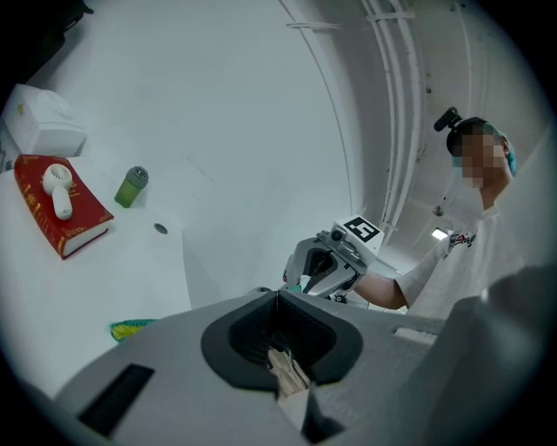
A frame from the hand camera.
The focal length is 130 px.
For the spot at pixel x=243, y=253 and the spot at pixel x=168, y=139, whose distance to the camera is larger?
The spot at pixel x=243, y=253 is farther.
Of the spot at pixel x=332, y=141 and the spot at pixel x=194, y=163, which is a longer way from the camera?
I think the spot at pixel x=332, y=141.
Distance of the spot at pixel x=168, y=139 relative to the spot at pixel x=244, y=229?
It comes to 0.652 metres.
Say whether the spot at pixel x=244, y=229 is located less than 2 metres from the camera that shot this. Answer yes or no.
Yes
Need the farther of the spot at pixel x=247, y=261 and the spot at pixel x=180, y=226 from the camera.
Probably the spot at pixel x=247, y=261.
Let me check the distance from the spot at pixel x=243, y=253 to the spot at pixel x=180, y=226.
The distance is about 0.476 metres.
